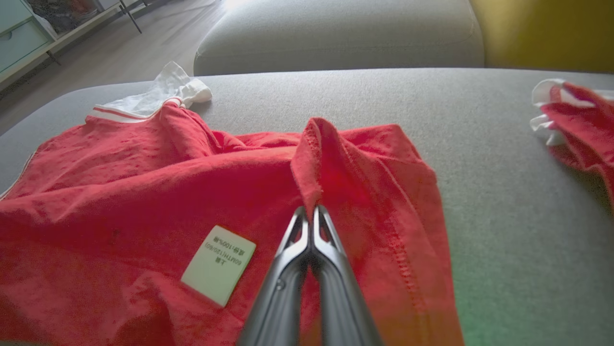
real distance the spot at (104, 167) to the spot at (132, 56) (cm) = 186
the spot at (132, 56) observed depth (cm) = 151
deeper object, the spot at (353, 236) vs the spot at (167, 219) = spot at (167, 219)
